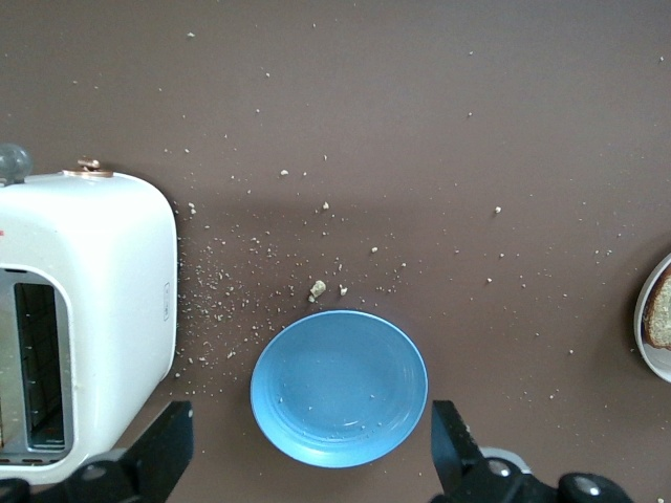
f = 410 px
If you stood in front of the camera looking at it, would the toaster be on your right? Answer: yes
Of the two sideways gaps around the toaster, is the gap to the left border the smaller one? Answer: yes
